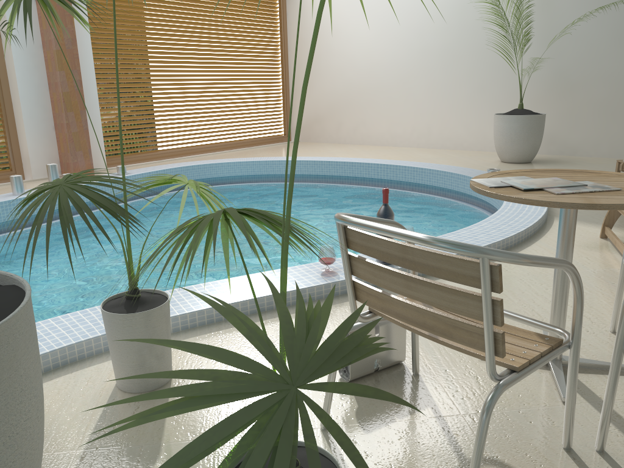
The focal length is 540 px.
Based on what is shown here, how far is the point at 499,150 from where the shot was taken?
289 inches

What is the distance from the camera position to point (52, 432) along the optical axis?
1.78m

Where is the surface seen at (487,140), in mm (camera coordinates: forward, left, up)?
(8555, -2783, 1481)

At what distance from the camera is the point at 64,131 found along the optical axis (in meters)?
6.88

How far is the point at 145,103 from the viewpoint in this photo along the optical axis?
8.55 m

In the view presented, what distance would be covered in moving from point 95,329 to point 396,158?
631 centimetres

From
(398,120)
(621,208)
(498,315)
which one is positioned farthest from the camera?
(398,120)

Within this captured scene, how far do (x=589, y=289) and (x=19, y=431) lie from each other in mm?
2712

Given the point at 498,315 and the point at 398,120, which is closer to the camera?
the point at 498,315

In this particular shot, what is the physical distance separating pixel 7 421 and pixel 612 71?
26.8ft

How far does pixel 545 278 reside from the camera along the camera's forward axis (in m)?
3.04

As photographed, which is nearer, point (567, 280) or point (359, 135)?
point (567, 280)

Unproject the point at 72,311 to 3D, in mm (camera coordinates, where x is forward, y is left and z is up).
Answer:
(3432, 1523, -490)

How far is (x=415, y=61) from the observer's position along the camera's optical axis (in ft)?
29.6

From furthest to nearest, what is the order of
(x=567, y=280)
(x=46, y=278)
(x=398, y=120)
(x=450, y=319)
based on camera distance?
(x=398, y=120) → (x=46, y=278) → (x=567, y=280) → (x=450, y=319)

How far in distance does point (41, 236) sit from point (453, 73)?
21.4 ft

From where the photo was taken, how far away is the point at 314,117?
10564mm

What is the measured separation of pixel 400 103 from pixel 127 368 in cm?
818

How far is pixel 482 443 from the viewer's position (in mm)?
1325

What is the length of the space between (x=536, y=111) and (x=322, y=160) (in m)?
3.31

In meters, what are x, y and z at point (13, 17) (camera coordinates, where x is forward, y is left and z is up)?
(1.77, 0.98, 0.71)

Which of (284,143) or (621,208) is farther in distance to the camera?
(284,143)

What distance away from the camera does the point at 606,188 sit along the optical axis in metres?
1.81
